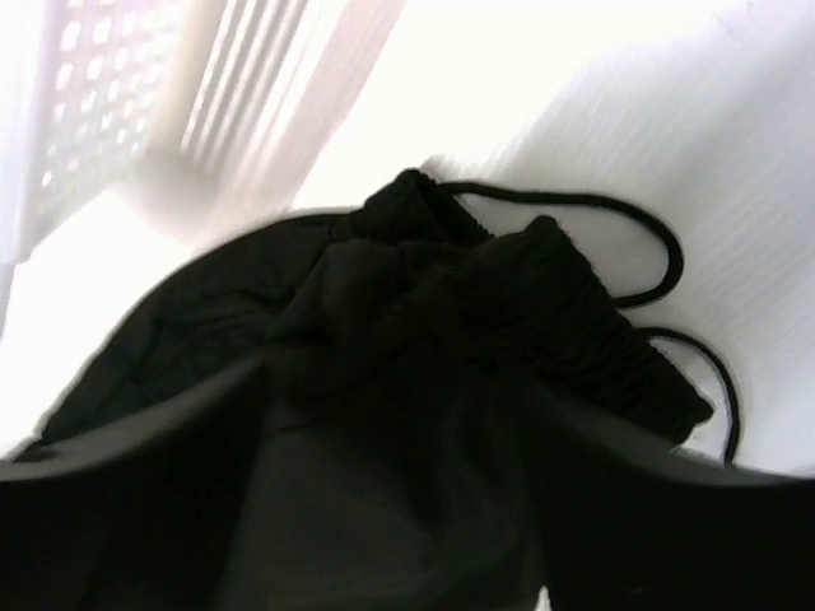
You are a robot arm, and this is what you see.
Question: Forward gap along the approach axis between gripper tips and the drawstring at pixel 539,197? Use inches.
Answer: Around 2.4 in.

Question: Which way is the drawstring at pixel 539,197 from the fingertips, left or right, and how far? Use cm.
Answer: Right by 5.2 cm.

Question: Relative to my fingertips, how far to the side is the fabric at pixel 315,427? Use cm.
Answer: Left by 2.2 cm.

